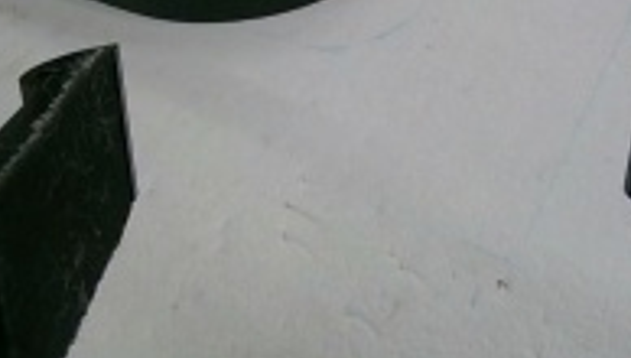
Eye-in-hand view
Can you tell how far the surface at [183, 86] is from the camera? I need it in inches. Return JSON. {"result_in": 9.7}
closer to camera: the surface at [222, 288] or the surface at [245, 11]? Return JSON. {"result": "surface at [222, 288]"}
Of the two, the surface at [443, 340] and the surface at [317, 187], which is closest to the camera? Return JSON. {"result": "surface at [443, 340]"}
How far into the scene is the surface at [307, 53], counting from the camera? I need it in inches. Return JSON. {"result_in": 10.0}
